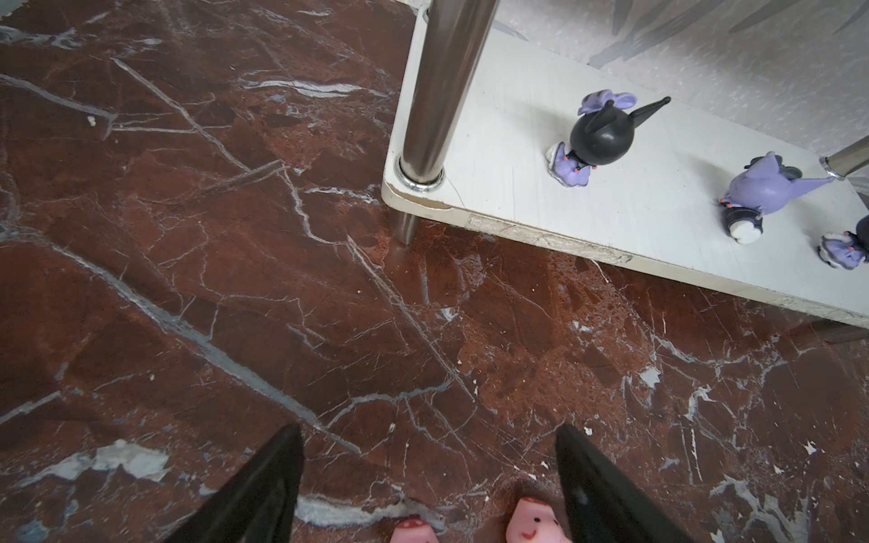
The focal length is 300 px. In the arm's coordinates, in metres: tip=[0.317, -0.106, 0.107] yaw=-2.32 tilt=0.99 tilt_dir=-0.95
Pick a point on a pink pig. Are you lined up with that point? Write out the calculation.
Pink pig: at (532, 526)
Where the gripper would land if it went straight down: (385, 443)
Offset right in the picture ~ 0.077 m
Offset up in the picture ~ -0.037 m
Picture right, in the arm's axes = (cos(yaw), sin(yaw)) = (cos(-2.32), sin(-2.32)) = (-0.681, -0.732)
Picture up, in the arm's axes = (-sin(yaw), cos(yaw)) = (0.732, -0.681)
Move = offset right * picture right + offset up * picture up = 0.077 * (-0.681, -0.732) + (-0.037) * (0.732, -0.681) = (-0.080, -0.031) m
Target = tip + move = (0.317, -0.106) + (-0.080, -0.031) = (0.237, -0.137) m
Length of the move = sqrt((-0.080)**2 + (-0.031)**2) = 0.086 m
Lined up (within 0.02 m)? 0.086 >= 0.02, so no
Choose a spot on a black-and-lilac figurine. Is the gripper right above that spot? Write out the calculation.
Black-and-lilac figurine: at (602, 134)
Where the gripper would land if it went straight down: (385, 443)
Offset right in the picture ~ 0.101 m
Offset up in the picture ~ 0.148 m
Picture right, in the arm's axes = (cos(yaw), sin(yaw)) = (cos(-2.32), sin(-2.32)) = (-0.681, -0.732)
Picture up, in the arm's axes = (-sin(yaw), cos(yaw)) = (0.732, -0.681)
Move = offset right * picture right + offset up * picture up = 0.101 * (-0.681, -0.732) + 0.148 * (0.732, -0.681) = (0.040, -0.175) m
Target = tip + move = (0.317, -0.106) + (0.040, -0.175) = (0.357, -0.281) m
Length of the move = sqrt(0.040**2 + (-0.175)**2) = 0.180 m
Lined up (within 0.02 m)? 0.180 >= 0.02, so no
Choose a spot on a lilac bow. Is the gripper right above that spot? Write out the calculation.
Lilac bow: at (595, 100)
Where the gripper would land if it went straight down: (385, 443)
Offset right in the picture ~ 0.094 m
Offset up in the picture ~ 0.164 m
Picture right, in the arm's axes = (cos(yaw), sin(yaw)) = (cos(-2.32), sin(-2.32)) = (-0.681, -0.732)
Picture up, in the arm's axes = (-sin(yaw), cos(yaw)) = (0.732, -0.681)
Move = offset right * picture right + offset up * picture up = 0.094 * (-0.681, -0.732) + 0.164 * (0.732, -0.681) = (0.056, -0.180) m
Target = tip + move = (0.317, -0.106) + (0.056, -0.180) = (0.373, -0.286) m
Length of the move = sqrt(0.056**2 + (-0.180)**2) = 0.189 m
Lined up (within 0.02 m)? 0.189 >= 0.02, so no
